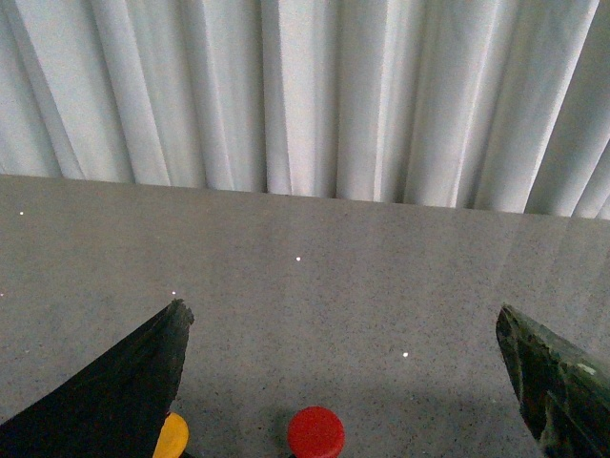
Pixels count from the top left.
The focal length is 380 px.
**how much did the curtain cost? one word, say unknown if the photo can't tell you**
Unknown

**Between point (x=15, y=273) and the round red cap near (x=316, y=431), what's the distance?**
46.8 centimetres

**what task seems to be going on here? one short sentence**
The gripper seems to be approaching the round red object, maybe to press it or pick it up.

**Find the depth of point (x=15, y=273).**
49.7 centimetres

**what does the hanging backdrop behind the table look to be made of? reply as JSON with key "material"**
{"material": "fabric"}

